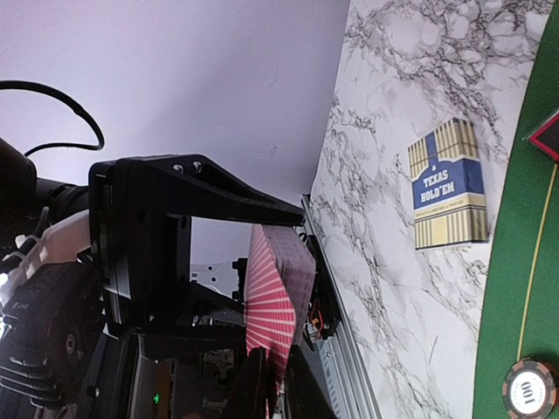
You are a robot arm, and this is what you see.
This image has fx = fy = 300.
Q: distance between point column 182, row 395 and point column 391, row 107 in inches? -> 160.8
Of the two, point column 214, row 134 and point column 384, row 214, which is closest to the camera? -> point column 384, row 214
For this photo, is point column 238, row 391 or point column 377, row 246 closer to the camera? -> point column 238, row 391
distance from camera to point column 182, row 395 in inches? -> 127.4
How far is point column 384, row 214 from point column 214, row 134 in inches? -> 14.9
